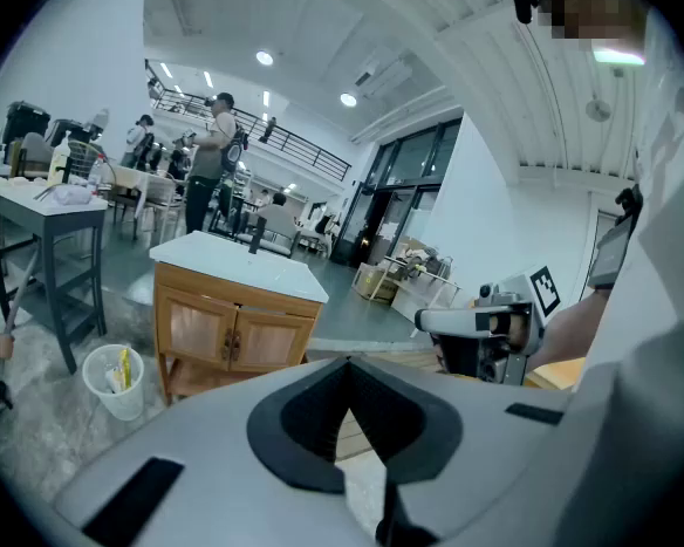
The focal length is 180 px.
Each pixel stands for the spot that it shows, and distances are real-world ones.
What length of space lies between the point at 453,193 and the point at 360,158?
4.25 meters

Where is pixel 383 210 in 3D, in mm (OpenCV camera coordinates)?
(1077, -1647, 4372)

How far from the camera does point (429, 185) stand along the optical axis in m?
3.20

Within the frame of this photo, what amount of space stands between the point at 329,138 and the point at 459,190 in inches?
200.90

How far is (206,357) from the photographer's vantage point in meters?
0.53

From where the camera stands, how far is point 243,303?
53.0 centimetres

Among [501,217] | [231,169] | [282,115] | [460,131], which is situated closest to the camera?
[231,169]

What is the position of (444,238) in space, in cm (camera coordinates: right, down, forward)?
(154.2, -53.0, 241.4)

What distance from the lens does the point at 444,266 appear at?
1.77m

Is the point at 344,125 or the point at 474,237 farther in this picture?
the point at 344,125

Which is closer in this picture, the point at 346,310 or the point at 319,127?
the point at 346,310

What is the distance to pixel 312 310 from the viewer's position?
2.104 ft

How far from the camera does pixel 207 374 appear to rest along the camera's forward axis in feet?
2.33

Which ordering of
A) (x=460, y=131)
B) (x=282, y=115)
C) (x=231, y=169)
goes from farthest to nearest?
(x=282, y=115), (x=460, y=131), (x=231, y=169)

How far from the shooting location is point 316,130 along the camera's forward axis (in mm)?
5086

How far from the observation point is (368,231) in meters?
4.48

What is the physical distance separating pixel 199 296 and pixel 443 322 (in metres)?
0.63

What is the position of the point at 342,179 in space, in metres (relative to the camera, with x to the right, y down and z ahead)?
(0.014, -3.378, 5.915)

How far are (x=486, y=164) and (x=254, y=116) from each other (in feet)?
20.61

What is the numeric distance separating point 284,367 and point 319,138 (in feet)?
22.35

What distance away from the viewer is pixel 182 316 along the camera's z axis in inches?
18.10

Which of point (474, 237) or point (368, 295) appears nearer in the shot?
point (474, 237)

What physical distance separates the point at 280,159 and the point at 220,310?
6.14m
